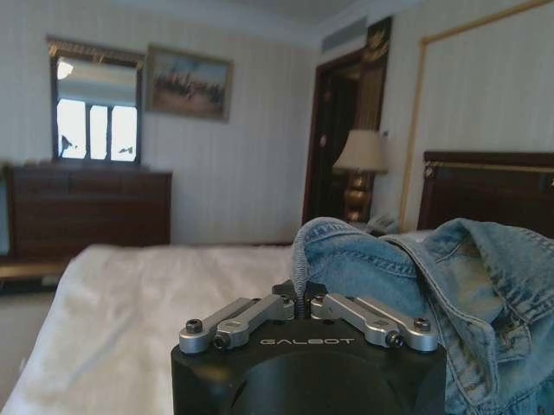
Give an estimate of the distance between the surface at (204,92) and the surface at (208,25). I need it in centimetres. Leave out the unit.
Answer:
63.6
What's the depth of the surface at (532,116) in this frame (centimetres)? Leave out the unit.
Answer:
181.1
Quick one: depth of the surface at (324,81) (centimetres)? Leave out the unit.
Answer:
381.6
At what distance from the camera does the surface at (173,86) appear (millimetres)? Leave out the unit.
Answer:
3277
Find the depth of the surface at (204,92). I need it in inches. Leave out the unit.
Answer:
134.4
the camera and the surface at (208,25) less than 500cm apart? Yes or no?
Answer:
Yes
